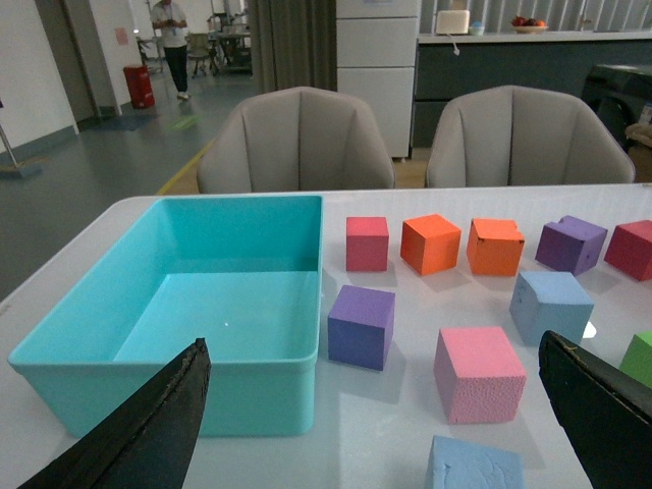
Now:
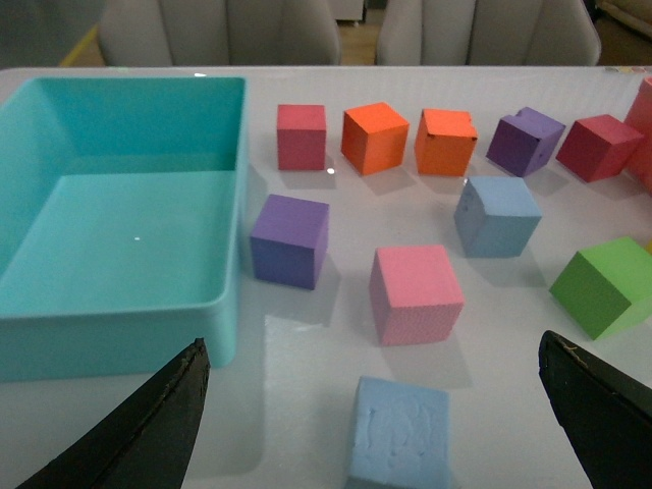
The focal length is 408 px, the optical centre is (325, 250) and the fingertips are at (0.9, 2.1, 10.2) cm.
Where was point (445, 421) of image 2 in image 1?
[519, 480]
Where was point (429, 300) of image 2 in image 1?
[493, 372]
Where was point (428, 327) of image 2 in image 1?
[494, 403]
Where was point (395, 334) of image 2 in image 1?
[462, 409]
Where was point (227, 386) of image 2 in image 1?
[305, 454]
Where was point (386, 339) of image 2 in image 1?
[454, 415]
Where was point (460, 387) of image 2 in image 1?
[533, 468]
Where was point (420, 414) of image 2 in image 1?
[494, 472]
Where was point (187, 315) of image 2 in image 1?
[272, 371]
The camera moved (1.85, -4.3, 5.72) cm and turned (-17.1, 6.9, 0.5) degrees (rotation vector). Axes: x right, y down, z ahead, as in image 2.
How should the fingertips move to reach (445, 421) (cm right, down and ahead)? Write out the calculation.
Match in image 1: (519, 480)
Lens distortion: small
Corrected for the turn = (519, 480) rotated by (17.1, -6.9, -0.5) degrees = (446, 331)
Disparity in y = 331 − 421 = -90 px
Pixels from centre = 331 − 250 = 81 px
Depth = (focal length × move down − pixels from centre × move ahead) / disparity = (408 × (-4.3) − 81 × 5.72) / (-90) = (-1754.4 − 463.32) / (-90) = -2217.72 / (-90) = 24.6 cm
Right of the camera = (x − centre x) × depth / focal length = (445 − 325) × 24.6 / 408 = 7.2 cm
Down from the camera = (y − centre y) × depth / focal length = (421 − 250) × 24.6 / 408 = 10.3 cm
Offset = (right, down, depth) − fingertips = (7.2, 10.3, 24.6) − (0.9, 2.1, 10.2) = (6.3, 8.2, 14.4) cm
Between the fingers? no
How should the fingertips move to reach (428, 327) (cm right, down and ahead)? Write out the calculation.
Match in image 1: (494, 403)
Lens distortion: small
Corrected for the turn = (494, 403) rotated by (17.1, -6.9, -0.5) degrees = (431, 270)
Disparity in y = 270 − 327 = -57 px
Pixels from centre = 270 − 250 = 20 px
Depth = (focal length × move down − pixels from centre × move ahead) / disparity = (408 × (-4.3) − 20 × 5.72) / (-57) = (-1754.4 − 114.4) / (-57) = -1868.8 / (-57) = 32.8 cm
Right of the camera = (x − centre x) × depth / focal length = (428 − 325) × 32.8 / 408 = 8.3 cm
Down from the camera = (y − centre y) × depth / focal length = (327 − 250) × 32.8 / 408 = 6.2 cm
Offset = (right, down, depth) − fingertips = (8.3, 6.2, 32.8) − (0.9, 2.1, 10.2) = (7.4, 4.1, 22.6) cm
Between the fingers? no
